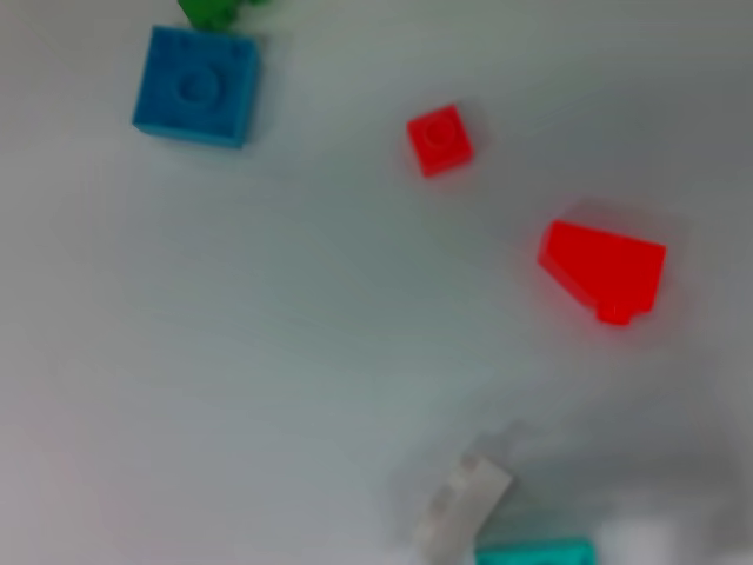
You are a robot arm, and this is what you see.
Set the gripper width for the blue block at pixel <197, 86>: how wide is it (mm)?
34
Please report the distance between the lens and the blue block at pixel <197, 86>. (in mm)
219
